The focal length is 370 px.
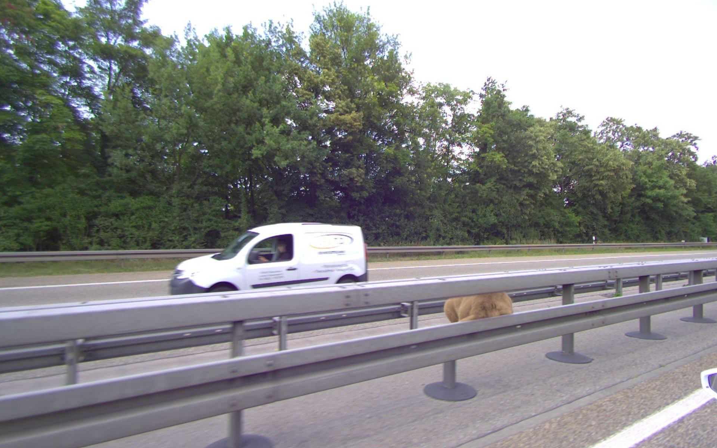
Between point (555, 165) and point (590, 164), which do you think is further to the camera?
point (590, 164)

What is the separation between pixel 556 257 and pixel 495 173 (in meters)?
8.53

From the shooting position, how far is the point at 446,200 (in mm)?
27064

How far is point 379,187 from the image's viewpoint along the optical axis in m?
21.9

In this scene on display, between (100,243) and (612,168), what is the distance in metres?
37.3

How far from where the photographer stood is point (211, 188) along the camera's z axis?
60.1ft

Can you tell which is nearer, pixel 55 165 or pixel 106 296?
pixel 106 296

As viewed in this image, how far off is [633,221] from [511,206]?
20.7 metres

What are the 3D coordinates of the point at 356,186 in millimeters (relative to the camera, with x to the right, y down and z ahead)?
(-91, -1982, 20153)

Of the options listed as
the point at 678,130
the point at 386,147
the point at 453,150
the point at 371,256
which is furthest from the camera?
the point at 678,130

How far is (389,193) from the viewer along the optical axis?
22.7m

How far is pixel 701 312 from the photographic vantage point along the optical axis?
702 cm

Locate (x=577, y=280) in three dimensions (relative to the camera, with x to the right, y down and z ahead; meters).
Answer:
(2.71, 0.66, 4.53)

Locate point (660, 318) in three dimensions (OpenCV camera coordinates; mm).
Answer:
(5454, 1635, 6595)

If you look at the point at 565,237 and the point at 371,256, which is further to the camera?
the point at 565,237

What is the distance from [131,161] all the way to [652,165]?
45.5m

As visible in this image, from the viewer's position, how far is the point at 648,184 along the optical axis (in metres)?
39.2

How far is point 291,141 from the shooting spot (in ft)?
52.9

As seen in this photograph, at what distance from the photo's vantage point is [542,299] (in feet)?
30.6

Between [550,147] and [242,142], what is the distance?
26.4 m

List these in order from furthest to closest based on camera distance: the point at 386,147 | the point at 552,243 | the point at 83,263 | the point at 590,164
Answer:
the point at 590,164 > the point at 552,243 > the point at 386,147 > the point at 83,263

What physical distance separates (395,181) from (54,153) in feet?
52.0

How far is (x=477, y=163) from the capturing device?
27240 millimetres
